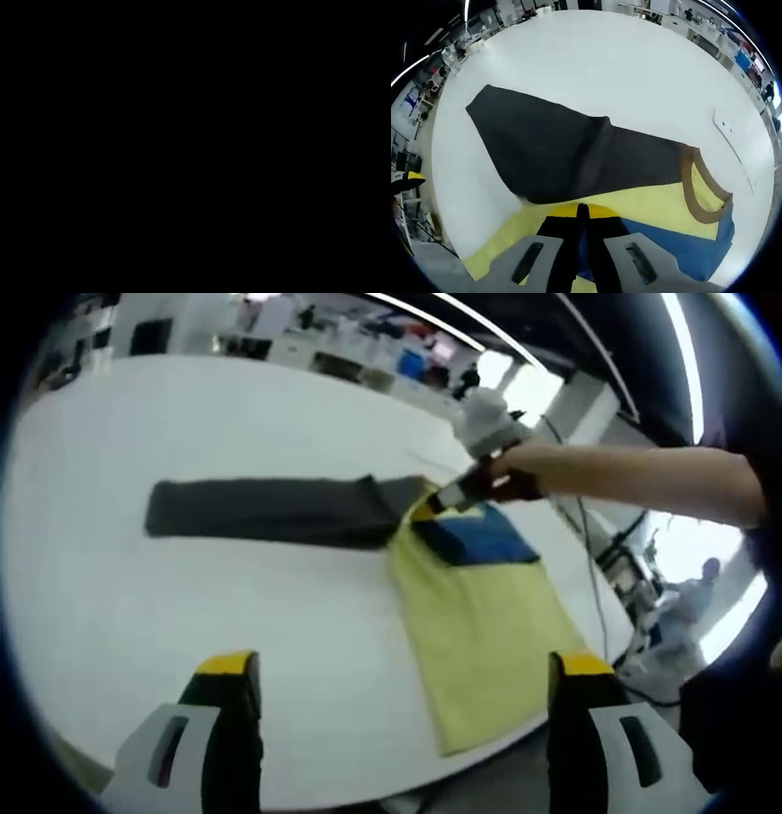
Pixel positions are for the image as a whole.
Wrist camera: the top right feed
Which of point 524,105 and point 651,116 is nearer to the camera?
point 651,116

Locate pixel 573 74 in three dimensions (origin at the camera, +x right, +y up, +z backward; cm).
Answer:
(-2.3, 12.9, -20.9)

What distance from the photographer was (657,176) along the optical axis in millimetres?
131

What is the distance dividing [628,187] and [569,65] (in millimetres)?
238

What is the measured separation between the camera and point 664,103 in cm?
17.3

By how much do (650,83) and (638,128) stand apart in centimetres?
10.3

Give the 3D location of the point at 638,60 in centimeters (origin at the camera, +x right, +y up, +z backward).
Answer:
(11.6, 18.8, -22.1)

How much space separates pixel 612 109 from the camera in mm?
174

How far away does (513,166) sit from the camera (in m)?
0.150

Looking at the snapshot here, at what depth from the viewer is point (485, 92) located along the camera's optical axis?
225 millimetres

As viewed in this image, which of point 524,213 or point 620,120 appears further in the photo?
point 620,120

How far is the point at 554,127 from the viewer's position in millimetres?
165

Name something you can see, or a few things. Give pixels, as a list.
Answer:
- brown collar [704, 189]

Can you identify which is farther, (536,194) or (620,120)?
(620,120)

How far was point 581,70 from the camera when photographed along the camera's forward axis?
21.3 centimetres

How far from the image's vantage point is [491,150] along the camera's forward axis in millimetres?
164

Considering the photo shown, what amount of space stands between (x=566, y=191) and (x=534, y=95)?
165mm

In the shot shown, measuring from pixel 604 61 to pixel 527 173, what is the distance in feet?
0.792
